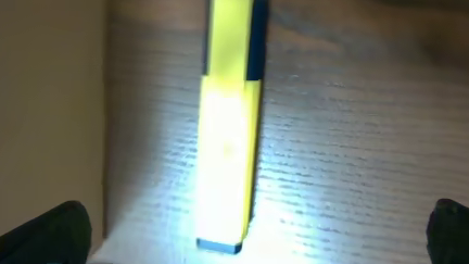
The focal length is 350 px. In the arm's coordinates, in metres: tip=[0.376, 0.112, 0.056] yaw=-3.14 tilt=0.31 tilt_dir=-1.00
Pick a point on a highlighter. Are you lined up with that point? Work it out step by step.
Highlighter: at (227, 146)
Spot straight below the gripper: (281, 154)
Offset right in the picture ≈ -0.022 m
Offset up in the picture ≈ 0.006 m
Picture right, in the arm's axes = (cos(yaw), sin(yaw)) = (cos(-3.14), sin(-3.14)) = (-1.000, -0.002)
Picture up, in the arm's axes = (-sin(yaw), cos(yaw)) = (0.002, -1.000)
Move = offset right × picture right + offset up × picture up = -0.022 × (-1.000, -0.002) + 0.006 × (0.002, -1.000) = (0.022, -0.006) m
Goal = tip + move = (0.376, 0.112) + (0.022, -0.006) = (0.398, 0.106) m
Length of the move = √(0.022² + (-0.006)²) = 0.023 m
Lined up (within 0.02 m)? 0.023 ≥ 0.02, so no
